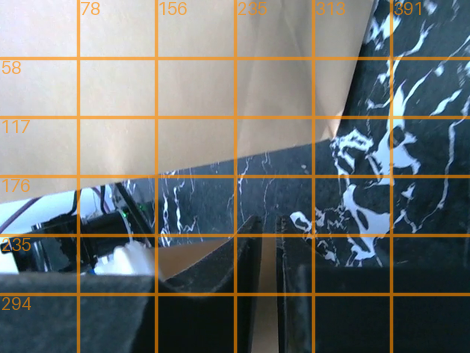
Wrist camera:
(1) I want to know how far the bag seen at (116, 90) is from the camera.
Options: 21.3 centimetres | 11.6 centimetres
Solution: 11.6 centimetres
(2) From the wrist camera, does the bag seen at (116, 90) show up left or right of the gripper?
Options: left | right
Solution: left
